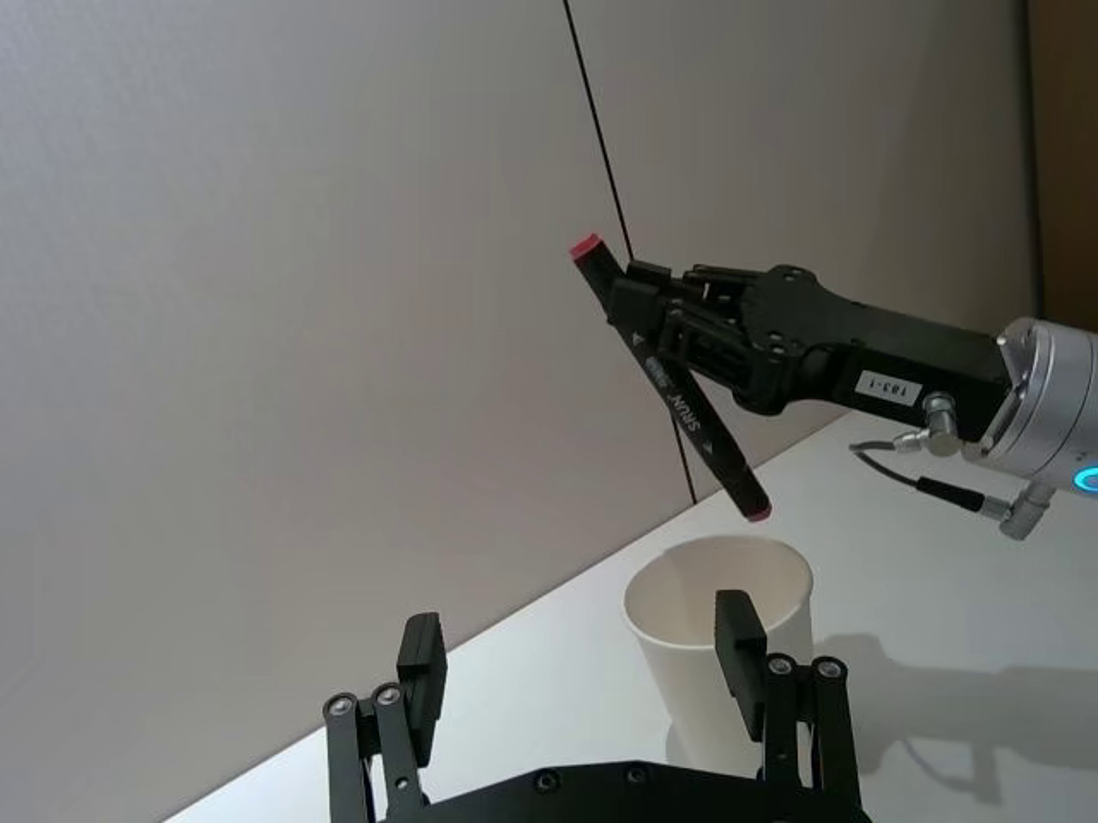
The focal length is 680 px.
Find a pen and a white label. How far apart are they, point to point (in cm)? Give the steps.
Pen: at (704, 420), depth ~ 27.4 cm
White label: at (877, 388), depth ~ 24.5 cm
Difference in the image plane ~ 5.8 cm
Depth difference = 27.4 - 24.5 = 2.9 cm
Distance = sqrt(difference in the image plane**2 + depth difference**2) = sqrt(5.8**2 + 2.9**2) = 6.5 cm
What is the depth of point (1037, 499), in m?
0.26
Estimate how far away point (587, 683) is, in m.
0.44
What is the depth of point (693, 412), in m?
0.27
